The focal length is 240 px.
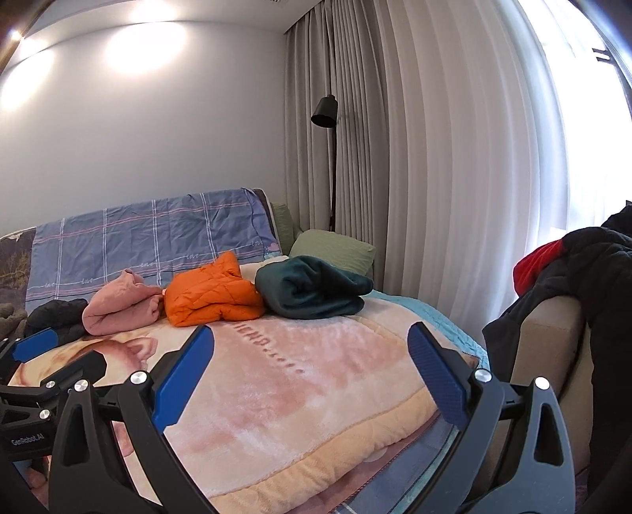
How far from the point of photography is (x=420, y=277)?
97.8 centimetres

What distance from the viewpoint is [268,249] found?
1.34 meters

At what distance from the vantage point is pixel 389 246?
1.07 meters

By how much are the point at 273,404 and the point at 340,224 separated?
3.675 ft

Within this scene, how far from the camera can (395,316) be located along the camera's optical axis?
1.673 ft

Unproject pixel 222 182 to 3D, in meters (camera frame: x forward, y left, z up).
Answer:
(1.448, 0.609, 0.482)

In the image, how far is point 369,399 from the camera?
0.895 feet

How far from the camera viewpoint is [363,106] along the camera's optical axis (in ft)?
3.30

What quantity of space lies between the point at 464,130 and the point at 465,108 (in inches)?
3.61

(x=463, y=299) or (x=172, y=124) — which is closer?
(x=463, y=299)

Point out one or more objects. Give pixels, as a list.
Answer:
- beige armchair [549, 348]

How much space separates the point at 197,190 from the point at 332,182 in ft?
2.72

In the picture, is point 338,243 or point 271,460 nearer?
point 271,460

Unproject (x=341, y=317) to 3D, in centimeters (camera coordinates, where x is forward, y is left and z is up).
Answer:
(50.0, -5.3, -12.8)

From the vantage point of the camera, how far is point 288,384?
0.31m

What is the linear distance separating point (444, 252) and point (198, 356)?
3.119 feet

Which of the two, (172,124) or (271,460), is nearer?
(271,460)

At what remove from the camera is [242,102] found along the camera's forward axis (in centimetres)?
142.2
